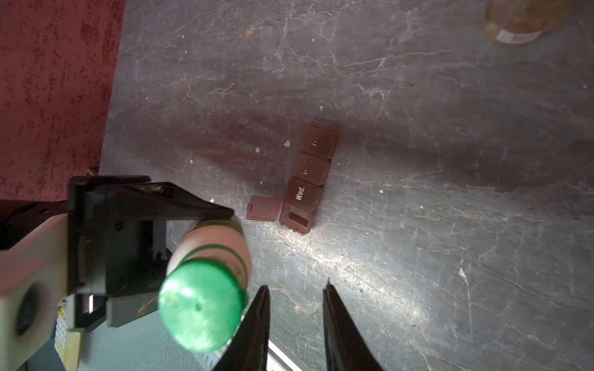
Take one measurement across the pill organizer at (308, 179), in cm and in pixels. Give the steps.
True span ~ 11.0 cm
Edges: (279, 220), (307, 125)
Span in the image = sqrt((307 - 279)**2 + (220 - 125)**2) = 99 px
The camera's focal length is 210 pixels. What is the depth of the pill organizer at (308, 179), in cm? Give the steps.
Depth = focal length * true span / span in the image = 210 * 11.0 / 99 = 23.3 cm
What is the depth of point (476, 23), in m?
0.18
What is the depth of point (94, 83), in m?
0.52
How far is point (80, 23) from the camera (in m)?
0.47
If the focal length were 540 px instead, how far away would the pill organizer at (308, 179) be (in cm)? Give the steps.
Depth = focal length * true span / span in the image = 540 * 11.0 / 99 = 60.0 cm
